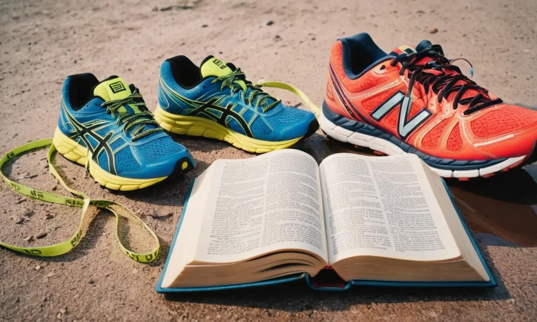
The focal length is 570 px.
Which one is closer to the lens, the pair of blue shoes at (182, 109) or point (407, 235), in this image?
Point (407, 235) is closest.
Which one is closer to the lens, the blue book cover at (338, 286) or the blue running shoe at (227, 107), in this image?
The blue book cover is closest.
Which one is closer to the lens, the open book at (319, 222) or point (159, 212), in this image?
The open book at (319, 222) is closest.
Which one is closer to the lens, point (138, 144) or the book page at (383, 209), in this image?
The book page at (383, 209) is closest.
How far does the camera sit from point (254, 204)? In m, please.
Around 0.688 meters.
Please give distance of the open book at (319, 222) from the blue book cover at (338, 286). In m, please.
Best guess: 0.075 meters.
